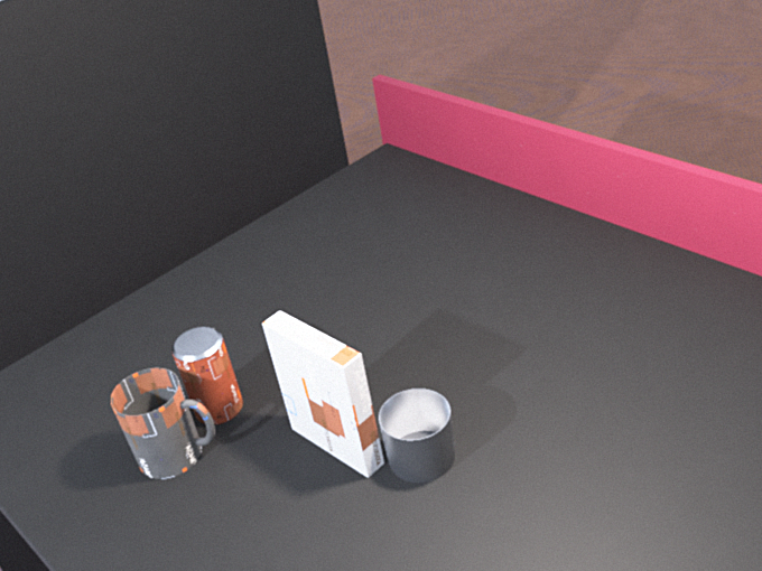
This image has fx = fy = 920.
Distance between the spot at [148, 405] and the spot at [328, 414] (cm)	25.8
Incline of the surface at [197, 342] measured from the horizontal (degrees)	0
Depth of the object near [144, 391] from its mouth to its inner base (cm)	11.0
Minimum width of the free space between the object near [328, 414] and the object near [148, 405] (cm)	9.2
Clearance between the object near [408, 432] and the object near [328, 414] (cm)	0.4
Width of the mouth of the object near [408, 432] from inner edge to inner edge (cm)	8.3
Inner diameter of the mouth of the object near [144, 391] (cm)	8.3
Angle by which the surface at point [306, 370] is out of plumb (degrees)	0
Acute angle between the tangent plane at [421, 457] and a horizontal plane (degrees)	89
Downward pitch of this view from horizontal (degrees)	36
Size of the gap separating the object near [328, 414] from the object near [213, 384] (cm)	8.4
